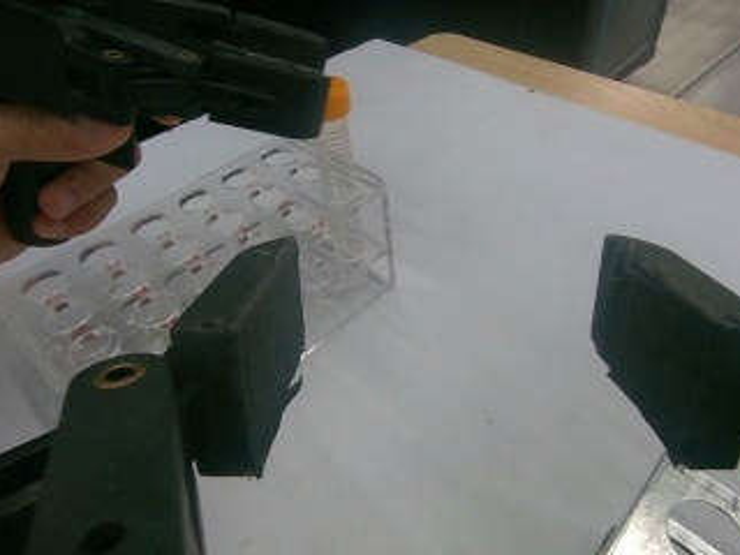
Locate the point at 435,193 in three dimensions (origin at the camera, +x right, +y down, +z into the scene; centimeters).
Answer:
(4.6, -5.8, 34.3)

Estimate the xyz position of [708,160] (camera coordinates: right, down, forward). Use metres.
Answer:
(0.243, -0.084, 0.339)

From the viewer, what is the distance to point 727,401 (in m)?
0.07

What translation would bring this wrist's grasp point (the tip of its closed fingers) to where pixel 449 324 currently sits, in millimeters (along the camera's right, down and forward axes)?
(24, 16, 153)

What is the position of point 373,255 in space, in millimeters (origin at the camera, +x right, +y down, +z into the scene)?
(2, -11, 259)

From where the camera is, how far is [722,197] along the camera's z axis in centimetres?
31.1

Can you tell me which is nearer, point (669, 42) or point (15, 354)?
point (15, 354)

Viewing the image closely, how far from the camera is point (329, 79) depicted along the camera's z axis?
176 mm

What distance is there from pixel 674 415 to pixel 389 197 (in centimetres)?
28.2

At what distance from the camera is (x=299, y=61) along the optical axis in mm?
218

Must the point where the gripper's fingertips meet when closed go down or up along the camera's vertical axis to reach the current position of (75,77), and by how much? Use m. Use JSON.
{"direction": "up", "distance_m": 0.067}

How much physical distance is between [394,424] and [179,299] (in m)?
0.11

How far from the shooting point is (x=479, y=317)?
26.5cm

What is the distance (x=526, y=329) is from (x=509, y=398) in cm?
4.2

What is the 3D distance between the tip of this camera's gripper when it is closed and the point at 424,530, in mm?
123

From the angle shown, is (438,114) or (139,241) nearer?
(139,241)

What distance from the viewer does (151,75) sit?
15.7 cm

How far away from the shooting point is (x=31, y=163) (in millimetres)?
194

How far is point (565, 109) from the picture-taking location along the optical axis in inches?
16.02

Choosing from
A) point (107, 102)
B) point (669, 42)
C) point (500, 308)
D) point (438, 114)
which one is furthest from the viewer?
point (669, 42)

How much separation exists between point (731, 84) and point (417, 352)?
217.6 cm

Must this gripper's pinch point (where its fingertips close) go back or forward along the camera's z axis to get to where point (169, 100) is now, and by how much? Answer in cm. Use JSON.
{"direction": "forward", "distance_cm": 4.8}

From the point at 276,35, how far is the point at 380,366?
156mm

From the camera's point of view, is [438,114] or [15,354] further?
[438,114]

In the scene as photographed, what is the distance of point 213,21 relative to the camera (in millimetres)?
209

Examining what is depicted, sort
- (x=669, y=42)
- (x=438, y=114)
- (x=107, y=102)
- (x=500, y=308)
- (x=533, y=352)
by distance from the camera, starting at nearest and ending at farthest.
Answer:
(x=107, y=102)
(x=533, y=352)
(x=500, y=308)
(x=438, y=114)
(x=669, y=42)

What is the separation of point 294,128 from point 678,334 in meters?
0.14
